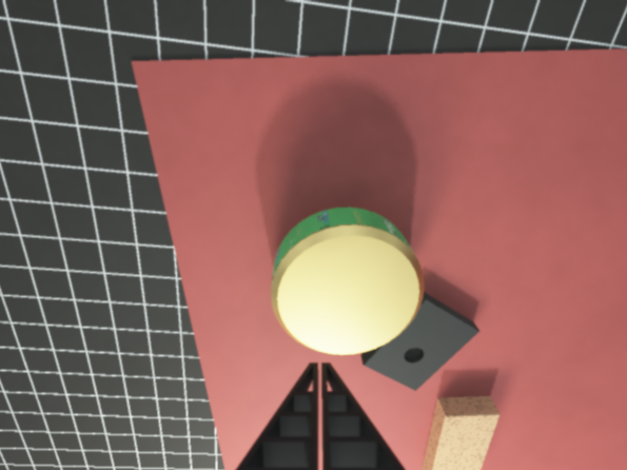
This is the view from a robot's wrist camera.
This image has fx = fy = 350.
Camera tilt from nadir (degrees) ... 24
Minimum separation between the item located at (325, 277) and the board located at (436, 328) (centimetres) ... 1
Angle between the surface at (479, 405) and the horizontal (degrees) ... 90
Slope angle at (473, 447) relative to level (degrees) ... 0
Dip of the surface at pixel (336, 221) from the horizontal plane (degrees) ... 89
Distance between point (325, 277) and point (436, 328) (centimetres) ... 10
